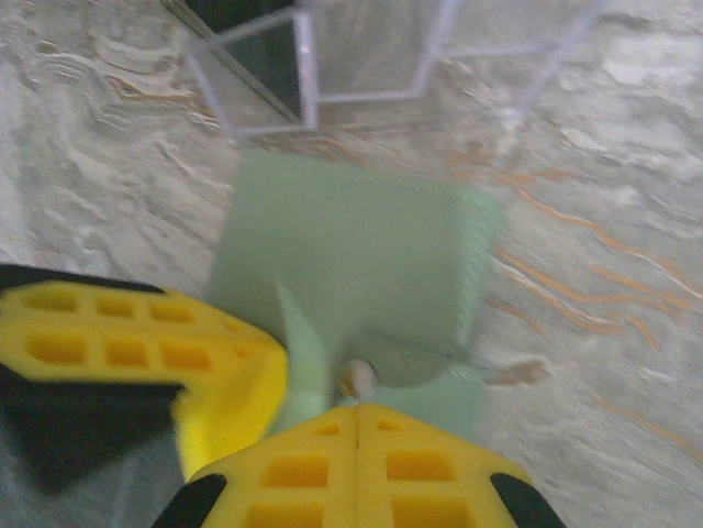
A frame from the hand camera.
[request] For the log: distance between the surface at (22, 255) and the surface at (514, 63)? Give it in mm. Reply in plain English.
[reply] The distance is about 191 millimeters.
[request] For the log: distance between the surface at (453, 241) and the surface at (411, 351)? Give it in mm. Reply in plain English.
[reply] The distance is about 28 millimeters.
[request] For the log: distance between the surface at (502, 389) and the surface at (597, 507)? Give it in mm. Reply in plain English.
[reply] The distance is about 33 millimeters.
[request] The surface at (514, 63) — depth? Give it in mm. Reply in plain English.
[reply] Close to 123 millimeters.
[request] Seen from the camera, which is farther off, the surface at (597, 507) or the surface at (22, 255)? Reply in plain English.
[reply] That's the surface at (22, 255).
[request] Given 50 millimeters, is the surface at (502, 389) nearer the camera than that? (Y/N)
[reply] N
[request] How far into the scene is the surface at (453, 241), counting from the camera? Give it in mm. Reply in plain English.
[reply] Roughly 104 millimeters.
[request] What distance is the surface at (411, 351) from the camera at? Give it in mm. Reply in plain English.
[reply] 102 millimeters.
